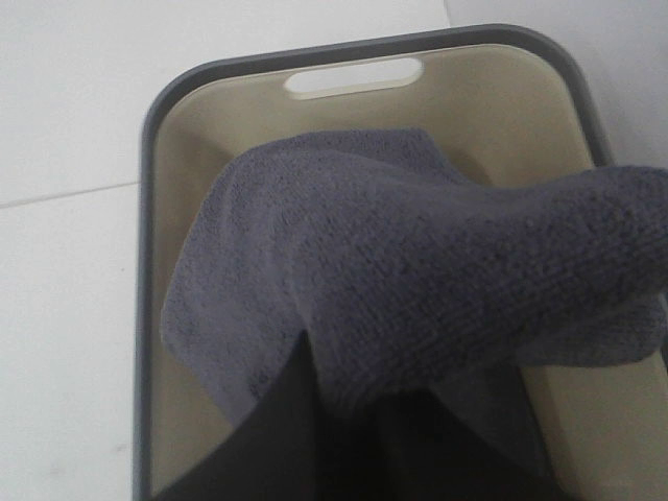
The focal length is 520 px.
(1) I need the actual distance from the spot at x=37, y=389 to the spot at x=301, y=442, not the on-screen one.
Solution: 44.1 cm
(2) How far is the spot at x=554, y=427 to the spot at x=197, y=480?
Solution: 34.2 cm
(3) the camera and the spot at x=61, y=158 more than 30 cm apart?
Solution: yes
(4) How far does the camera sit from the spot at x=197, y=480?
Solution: 6.5 cm
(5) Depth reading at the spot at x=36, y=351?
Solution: 44.2 cm
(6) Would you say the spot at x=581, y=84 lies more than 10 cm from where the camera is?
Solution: yes
